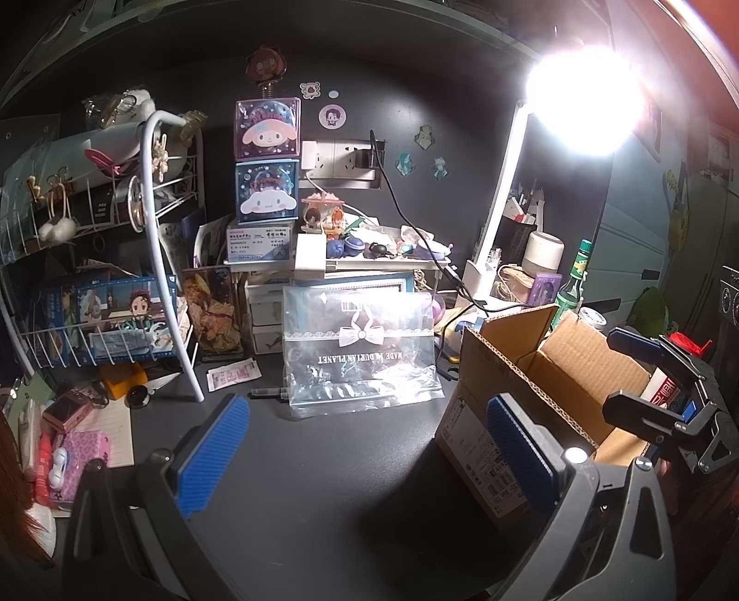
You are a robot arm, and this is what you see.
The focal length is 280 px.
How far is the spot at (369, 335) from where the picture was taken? Around 400mm
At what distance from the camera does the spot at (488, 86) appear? Around 445mm
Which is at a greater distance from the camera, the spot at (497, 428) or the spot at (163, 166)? The spot at (163, 166)
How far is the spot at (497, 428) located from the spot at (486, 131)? Around 652mm
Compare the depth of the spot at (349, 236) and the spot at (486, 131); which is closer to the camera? The spot at (349, 236)
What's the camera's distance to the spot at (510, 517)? Around 201mm
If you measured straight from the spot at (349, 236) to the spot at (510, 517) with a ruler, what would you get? Around 437mm
